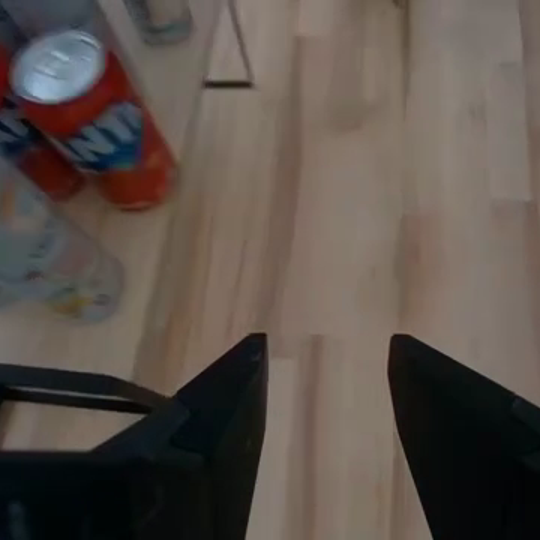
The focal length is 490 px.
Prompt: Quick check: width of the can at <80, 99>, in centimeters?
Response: 6.0 centimeters

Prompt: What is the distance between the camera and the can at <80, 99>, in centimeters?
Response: 27.7 centimeters

